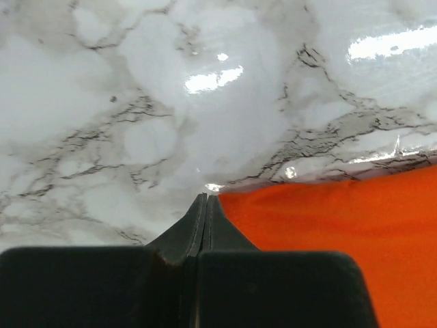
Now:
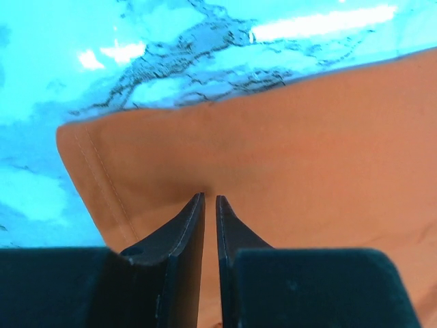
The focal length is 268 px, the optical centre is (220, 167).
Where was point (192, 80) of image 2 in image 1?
[335, 159]
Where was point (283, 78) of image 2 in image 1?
[429, 157]
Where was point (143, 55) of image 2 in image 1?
[294, 139]
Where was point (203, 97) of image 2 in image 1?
[343, 173]
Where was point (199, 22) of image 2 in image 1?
[348, 112]
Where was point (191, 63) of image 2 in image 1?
[336, 145]
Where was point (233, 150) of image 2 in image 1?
[368, 221]
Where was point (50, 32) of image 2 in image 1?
[224, 124]
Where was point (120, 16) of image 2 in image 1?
[279, 110]
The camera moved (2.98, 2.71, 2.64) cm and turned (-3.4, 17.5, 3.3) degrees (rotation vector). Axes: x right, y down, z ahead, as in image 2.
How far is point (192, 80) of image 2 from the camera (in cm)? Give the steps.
Match in image 1: (335, 159)
Lens distortion: small
Without the rotation = (335, 159) rotated by (3.4, -17.5, -3.3) degrees = (246, 140)
Shift in y = 140 - 80 = 60 px
Pixels from centre = 140 - 167 = -27 px
Depth = (focal length * move down - pixels from centre * move ahead) / shift = (268 * 2.71 - (-27) * 2.64) / 60 = (726.28 - (-71.28)) / 60 = 797.56 / 60 = 13.3 cm
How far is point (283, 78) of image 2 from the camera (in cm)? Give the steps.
Match in image 1: (429, 157)
Lens distortion: small
Without the rotation = (429, 157) rotated by (3.4, -17.5, -3.3) degrees = (319, 136)
Shift in y = 136 - 78 = 58 px
Pixels from centre = 136 - 167 = -31 px
Depth = (focal length * move down - pixels from centre * move ahead) / shift = (268 * 2.71 - (-31) * 2.64) / 58 = (726.28 - (-81.84)) / 58 = 808.12 / 58 = 13.9 cm
